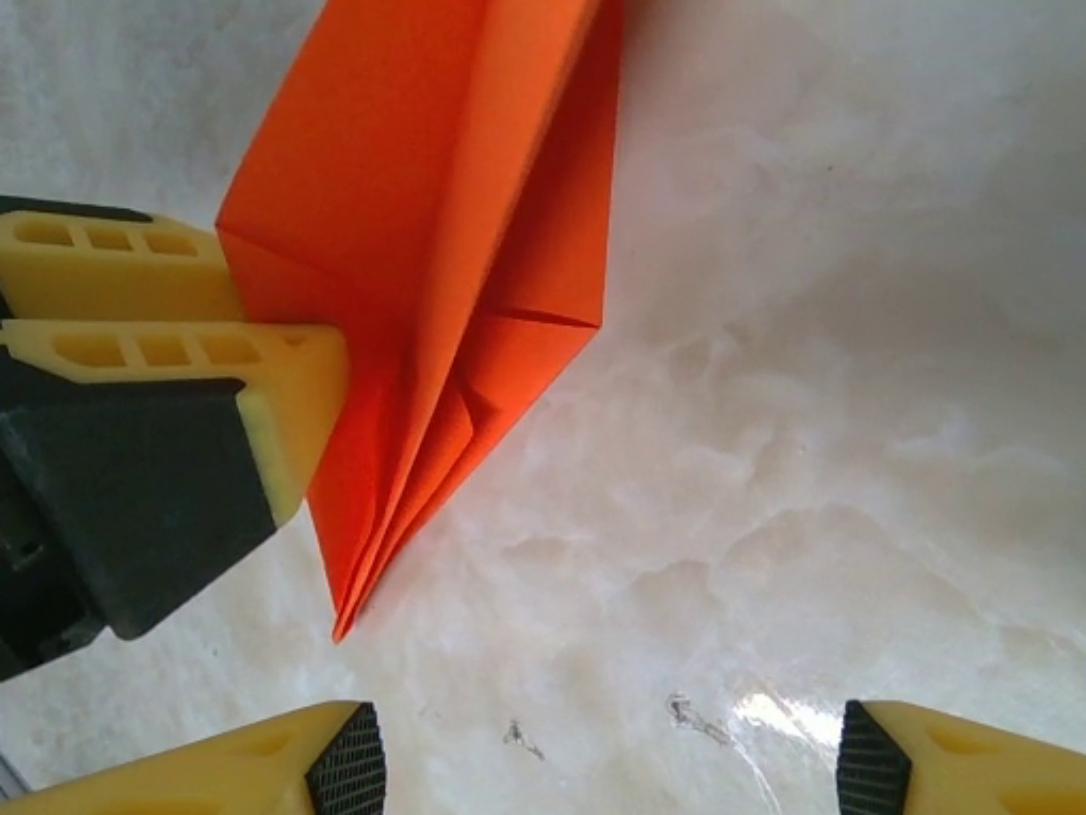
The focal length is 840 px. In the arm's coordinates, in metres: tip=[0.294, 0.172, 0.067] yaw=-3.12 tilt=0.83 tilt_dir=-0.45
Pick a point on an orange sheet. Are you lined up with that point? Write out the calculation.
Orange sheet: pixel (420, 198)
Spot straight below the gripper: (858, 616)
Error right in the picture: about -0.082 m
Error up in the picture: about 0.072 m
Picture right, in the arm's axes = (cos(yaw), sin(yaw)) = (cos(-3.12), sin(-3.12)) = (-1.000, -0.022)
Picture up, in the arm's axes = (-sin(yaw), cos(yaw)) = (0.022, -1.000)
Move = error right * picture right + error up * picture up = -0.082 * (-1.000, -0.022) + 0.072 * (0.022, -1.000) = (0.084, -0.070) m
Goal = tip + move = (0.294, 0.172) + (0.084, -0.070) = (0.378, 0.102) m
Distance to move = sqrt(0.084^2 + (-0.070)^2) = 0.109 m
Lined up (within 0.02 m)? 0.109 >= 0.02, so no
